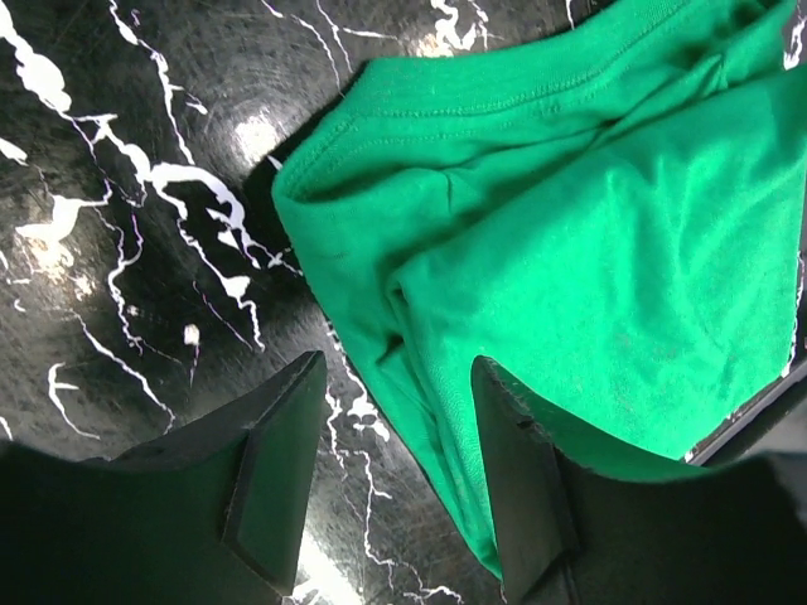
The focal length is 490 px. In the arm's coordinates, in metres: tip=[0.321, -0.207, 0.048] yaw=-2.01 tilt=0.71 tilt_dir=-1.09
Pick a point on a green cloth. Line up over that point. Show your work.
Green cloth: pixel (568, 207)
Where the gripper would land: (364, 340)
Gap right in the picture ≈ 0.069 m
Gap up in the picture ≈ 0.046 m
Picture right, in the arm's axes = (cos(yaw), sin(yaw)) = (cos(-2.01), sin(-2.01)) = (-0.425, -0.905)
Picture up, in the arm's axes = (-sin(yaw), cos(yaw)) = (0.905, -0.425)
Move = gap right · picture right + gap up · picture up = 0.069 · (-0.425, -0.905) + 0.046 · (0.905, -0.425) = (0.012, -0.082) m
Goal = tip + move = (0.321, -0.207) + (0.012, -0.082) = (0.333, -0.289) m
Length of the move = √(0.012² + (-0.082)²) = 0.083 m
Lined up before moving (within 0.02 m)? 0.083 ≥ 0.02, so no
